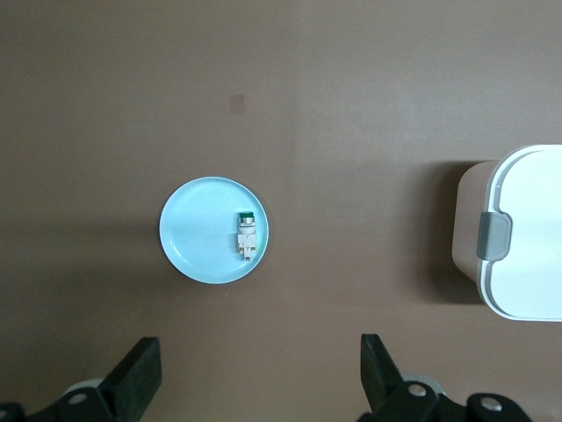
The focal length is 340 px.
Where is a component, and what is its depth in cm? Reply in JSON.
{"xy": [247, 221], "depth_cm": 56.3}
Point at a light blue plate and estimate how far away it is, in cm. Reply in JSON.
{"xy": [199, 213], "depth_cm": 58.6}
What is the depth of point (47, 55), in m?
0.55
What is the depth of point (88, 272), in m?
0.60
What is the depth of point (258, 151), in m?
0.58
